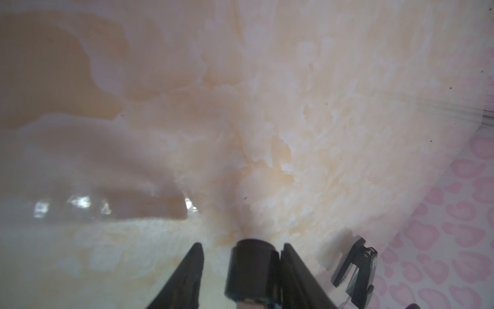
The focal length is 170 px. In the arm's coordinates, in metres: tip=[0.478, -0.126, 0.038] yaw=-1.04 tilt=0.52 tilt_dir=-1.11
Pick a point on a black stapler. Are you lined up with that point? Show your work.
Black stapler: pixel (362, 256)
Where the gripper would land: (239, 254)
Gap right in the picture ≈ 0.278 m
Gap up in the picture ≈ -0.233 m
Picture right, in the arm's axes = (cos(yaw), sin(yaw)) = (cos(-1.04), sin(-1.04)) = (0.506, -0.862)
Picture up, in the arm's axes = (-sin(yaw), cos(yaw)) = (0.862, 0.506)
Move = gap right × picture right + gap up × picture up = 0.278 × (0.506, -0.862) + (-0.233) × (0.862, 0.506) = (-0.060, -0.358) m
Target = tip + move = (0.478, -0.126) + (-0.060, -0.358) = (0.418, -0.484) m
Length of the move = √((-0.060)² + (-0.358)²) = 0.363 m
Lined up (within 0.02 m)? 0.363 ≥ 0.02, so no
